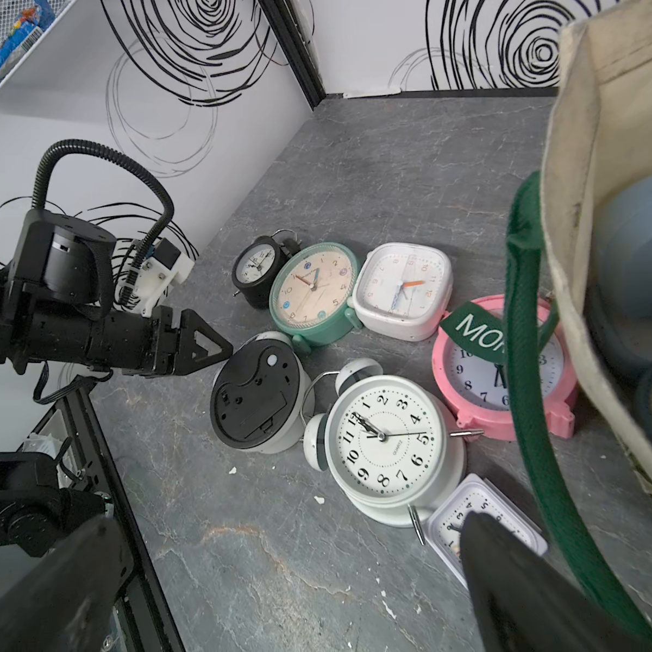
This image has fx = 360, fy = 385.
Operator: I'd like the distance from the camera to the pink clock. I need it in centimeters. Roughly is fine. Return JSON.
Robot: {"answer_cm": 31}
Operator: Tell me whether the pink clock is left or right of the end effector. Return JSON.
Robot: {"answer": "right"}
